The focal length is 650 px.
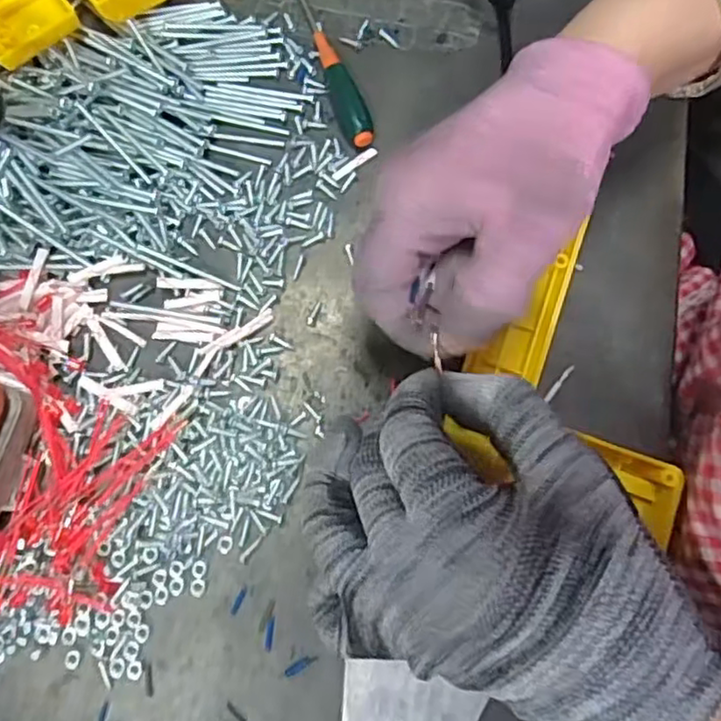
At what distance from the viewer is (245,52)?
1.150 ft

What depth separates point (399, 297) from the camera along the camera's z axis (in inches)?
10.14

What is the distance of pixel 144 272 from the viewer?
1.082 feet

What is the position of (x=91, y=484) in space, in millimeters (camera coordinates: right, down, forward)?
(-127, 54, 308)

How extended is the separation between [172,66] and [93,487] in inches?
8.96

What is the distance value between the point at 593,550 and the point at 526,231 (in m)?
0.10

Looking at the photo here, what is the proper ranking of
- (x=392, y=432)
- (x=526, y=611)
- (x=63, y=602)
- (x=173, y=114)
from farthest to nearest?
(x=173, y=114), (x=63, y=602), (x=392, y=432), (x=526, y=611)

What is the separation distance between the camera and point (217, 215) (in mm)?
336

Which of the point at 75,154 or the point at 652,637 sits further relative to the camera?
the point at 75,154

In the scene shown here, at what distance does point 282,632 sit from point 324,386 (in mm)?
109

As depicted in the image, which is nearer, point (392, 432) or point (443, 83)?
point (392, 432)

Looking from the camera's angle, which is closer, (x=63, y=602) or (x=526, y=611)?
(x=526, y=611)

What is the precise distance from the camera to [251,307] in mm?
333

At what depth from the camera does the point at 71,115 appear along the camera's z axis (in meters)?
0.32

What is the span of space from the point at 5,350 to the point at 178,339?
0.270ft

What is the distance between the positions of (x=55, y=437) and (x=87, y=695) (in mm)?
109

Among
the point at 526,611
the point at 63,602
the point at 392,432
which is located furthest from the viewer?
the point at 63,602

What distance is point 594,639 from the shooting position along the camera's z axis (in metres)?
0.20

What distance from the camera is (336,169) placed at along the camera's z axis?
13.64 inches

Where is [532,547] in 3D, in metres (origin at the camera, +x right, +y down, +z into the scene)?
(0.047, 0.049, 0.202)

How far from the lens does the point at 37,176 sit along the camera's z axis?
31.4 centimetres

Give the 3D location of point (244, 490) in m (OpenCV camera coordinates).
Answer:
(-0.056, 0.056, 0.317)

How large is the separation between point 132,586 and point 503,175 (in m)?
0.24
